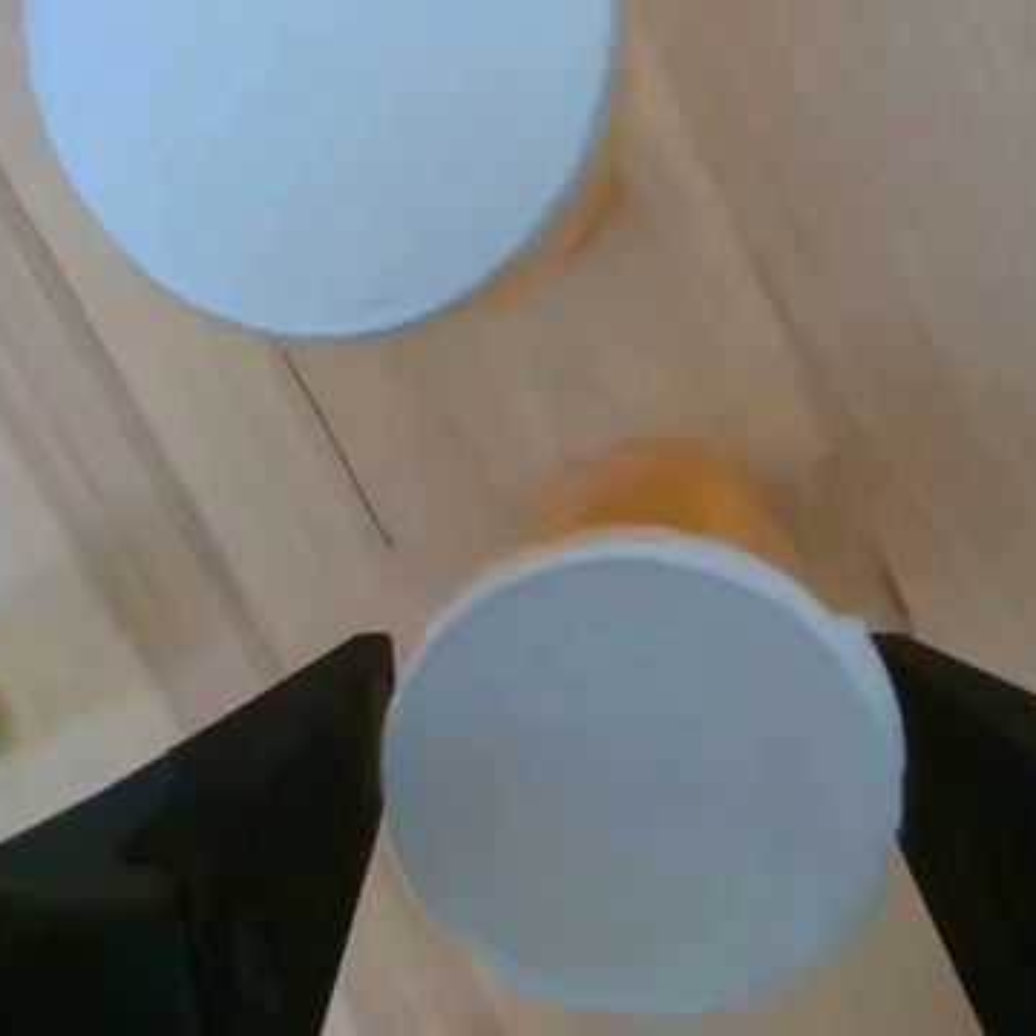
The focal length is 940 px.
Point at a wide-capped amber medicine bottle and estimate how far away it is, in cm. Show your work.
Position in the image: (643, 778)
Edge pixels: (474, 586), (843, 933)
Apparent size = √((843 - 474)² + (933 - 586)²) = 507 px
Real size ≈ 4.3 cm
Distance = focal length · real size / apparent size = 940 · 4.3 / 507 = 8.0 cm
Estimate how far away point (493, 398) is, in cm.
14.1
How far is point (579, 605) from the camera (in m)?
0.077
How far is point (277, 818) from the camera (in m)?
0.069
